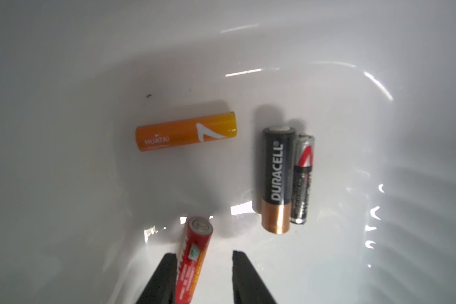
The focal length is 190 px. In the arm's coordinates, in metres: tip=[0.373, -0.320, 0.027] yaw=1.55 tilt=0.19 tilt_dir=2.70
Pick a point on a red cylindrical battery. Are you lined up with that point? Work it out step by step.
Red cylindrical battery: pixel (199, 229)
Going straight down, the gripper lands at: (204, 253)
Offset right in the picture ≈ -0.002 m
Offset up in the picture ≈ 0.012 m
Picture right, in the arm's axes = (cos(yaw), sin(yaw)) = (cos(1.55), sin(1.55)) = (0.021, 1.000)
Picture up, in the arm's axes = (-sin(yaw), cos(yaw)) = (-1.000, 0.021)
Move = offset right * picture right + offset up * picture up = -0.002 * (0.021, 1.000) + 0.012 * (-1.000, 0.021) = (-0.012, -0.002) m
New position = tip + move = (0.373, -0.320) + (-0.012, -0.002) = (0.361, -0.322) m
Length of the move = sqrt((-0.012)^2 + (-0.002)^2) = 0.012 m
Lined up (within 0.02 m)? 0.012 < 0.02, so yes
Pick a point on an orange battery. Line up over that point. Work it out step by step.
Orange battery: pixel (210, 127)
Going straight down, the gripper lands at: (204, 253)
Offset right in the picture ≈ 0.003 m
Offset up in the picture ≈ 0.060 m
Picture right, in the arm's axes = (cos(yaw), sin(yaw)) = (cos(1.55), sin(1.55)) = (0.021, 1.000)
Picture up, in the arm's axes = (-sin(yaw), cos(yaw)) = (-1.000, 0.021)
Move = offset right * picture right + offset up * picture up = 0.003 * (0.021, 1.000) + 0.060 * (-1.000, 0.021) = (-0.060, 0.004) m
New position = tip + move = (0.373, -0.320) + (-0.060, 0.004) = (0.313, -0.316) m
Length of the move = sqrt((-0.060)^2 + 0.004^2) = 0.060 m
Already lined up (within 0.02 m)? 0.060 >= 0.02, so no
